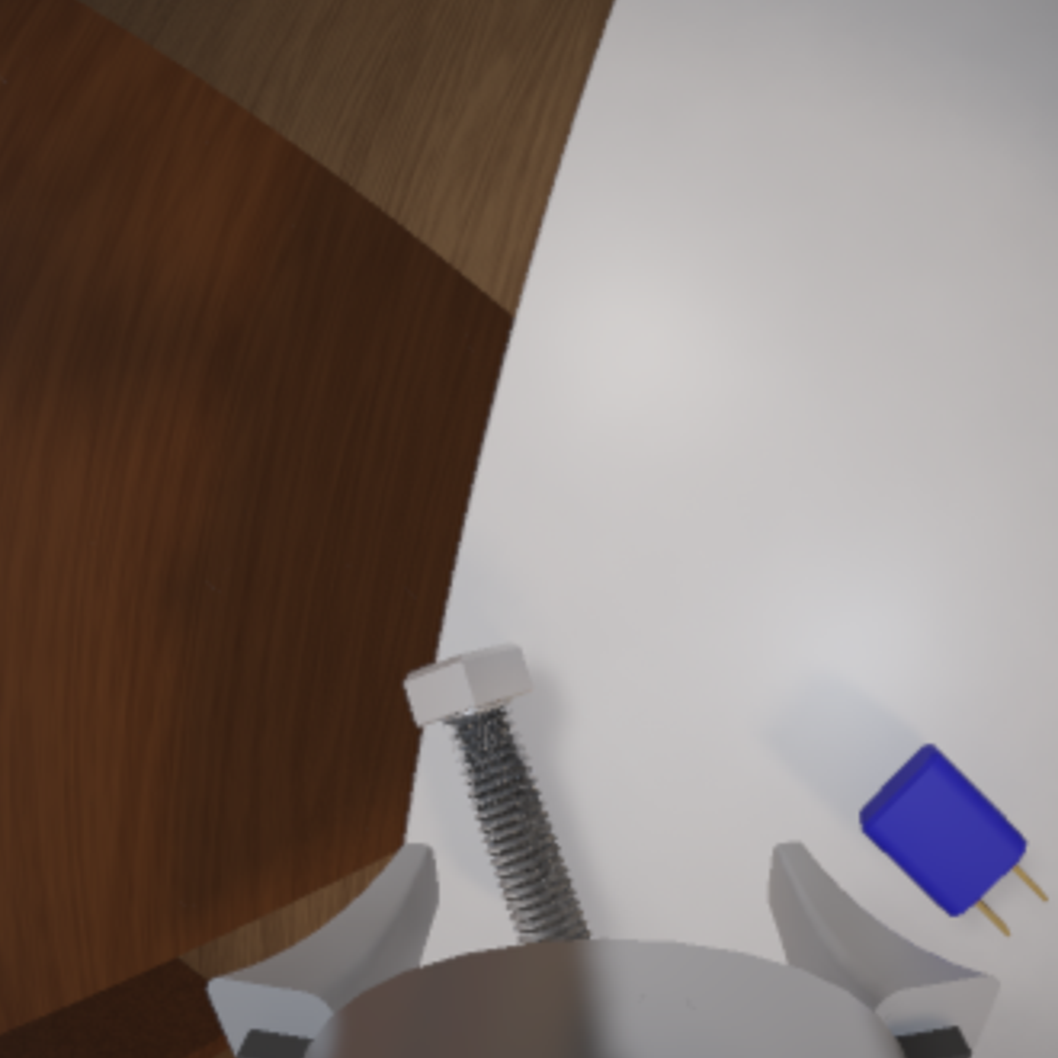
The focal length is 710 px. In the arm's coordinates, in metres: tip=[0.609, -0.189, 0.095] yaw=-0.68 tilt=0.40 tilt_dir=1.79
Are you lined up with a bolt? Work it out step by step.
Bolt: pixel (501, 787)
Where the gripper would land: (674, 800)
Gap right in the picture ≈ -0.040 m
Gap up in the picture ≈ 0.006 m
Picture right, in the arm's axes = (cos(yaw), sin(yaw)) = (cos(-0.68), sin(-0.68)) = (0.778, -0.629)
Picture up, in the arm's axes = (-sin(yaw), cos(yaw)) = (0.629, 0.778)
Move = gap right · picture right + gap up · picture up = -0.040 · (0.778, -0.629) + 0.006 · (0.629, 0.778) = (-0.027, 0.030) m
Target = tip + move = (0.609, -0.189) + (-0.027, 0.030) = (0.582, -0.159) m
Distance to move = √((-0.027)² + 0.030²) = 0.040 m
Lined up (within 0.02 m)? 0.040 ≥ 0.02, so no
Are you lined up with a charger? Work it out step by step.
Charger: pixel (944, 835)
Where the gripper would land: (674, 800)
Gap right in the picture ≈ 0.069 m
Gap up in the picture ≈ -0.001 m
Picture right, in the arm's axes = (cos(yaw), sin(yaw)) = (cos(-0.68), sin(-0.68)) = (0.778, -0.629)
Picture up, in the arm's axes = (-sin(yaw), cos(yaw)) = (0.629, 0.778)
Move = gap right · picture right + gap up · picture up = 0.069 · (0.778, -0.629) + (-0.001) · (0.629, 0.778) = (0.053, -0.044) m
Target = tip + move = (0.609, -0.189) + (0.053, -0.044) = (0.662, -0.233) m
Distance to move = √(0.053² + (-0.044)²) = 0.069 m
Lined up (within 0.02 m)? 0.069 ≥ 0.02, so no
